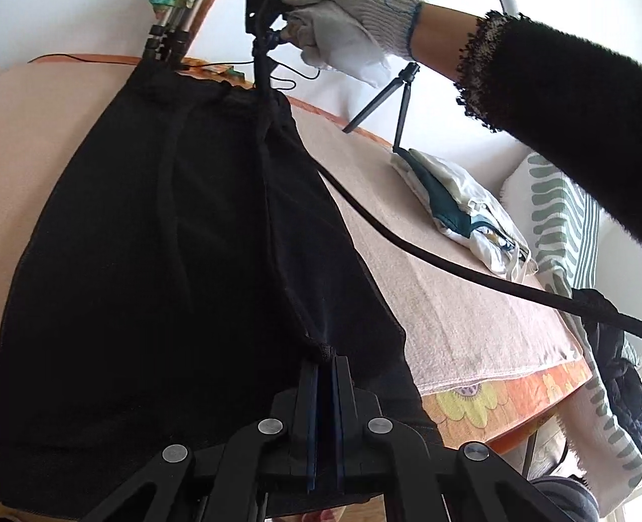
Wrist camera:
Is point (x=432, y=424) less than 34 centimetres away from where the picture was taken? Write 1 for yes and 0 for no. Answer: 1
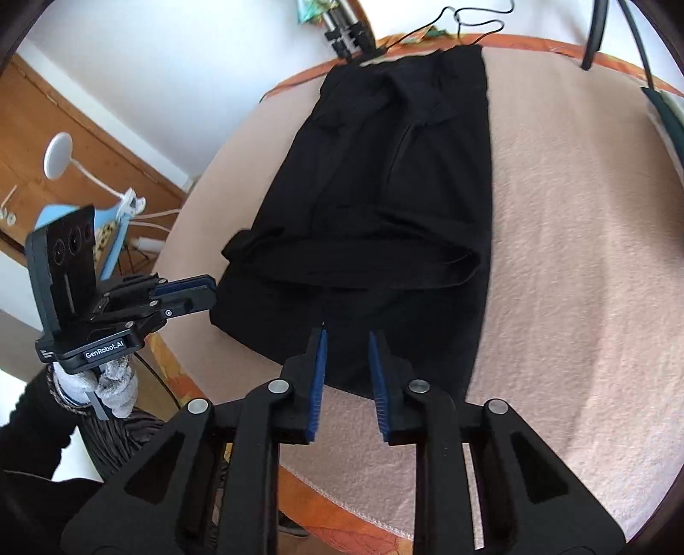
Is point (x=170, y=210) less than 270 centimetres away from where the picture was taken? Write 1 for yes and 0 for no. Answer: 1
